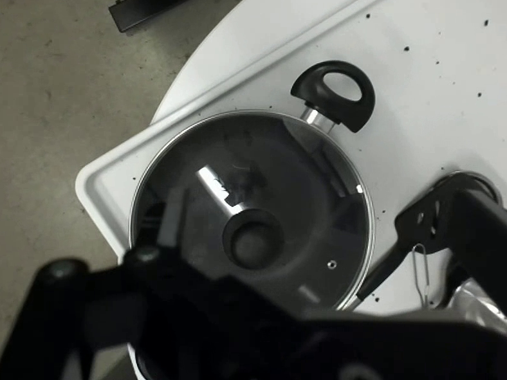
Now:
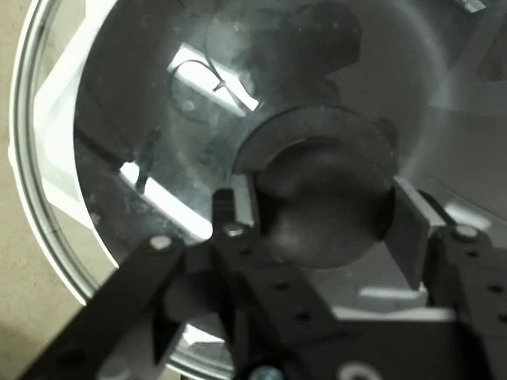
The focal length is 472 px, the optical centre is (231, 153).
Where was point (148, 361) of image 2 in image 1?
on the gripper
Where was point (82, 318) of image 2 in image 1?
on the gripper
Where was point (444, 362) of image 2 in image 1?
on the gripper
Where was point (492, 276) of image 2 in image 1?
on the gripper
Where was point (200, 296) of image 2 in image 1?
on the gripper
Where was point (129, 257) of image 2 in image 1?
on the gripper
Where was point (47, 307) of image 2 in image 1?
out of view
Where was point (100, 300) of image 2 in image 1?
on the gripper
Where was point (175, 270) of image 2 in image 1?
on the gripper
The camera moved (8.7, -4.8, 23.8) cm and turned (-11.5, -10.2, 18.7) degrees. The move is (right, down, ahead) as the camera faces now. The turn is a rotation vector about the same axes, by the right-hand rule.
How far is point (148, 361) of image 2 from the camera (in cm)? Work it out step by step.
Match in image 1: it moves with the camera, so can't triangulate
Depth by eye ≈ 9.9 cm
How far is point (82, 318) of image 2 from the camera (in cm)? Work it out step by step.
Match in image 1: it moves with the camera, so can't triangulate
Depth by eye ≈ 9.3 cm
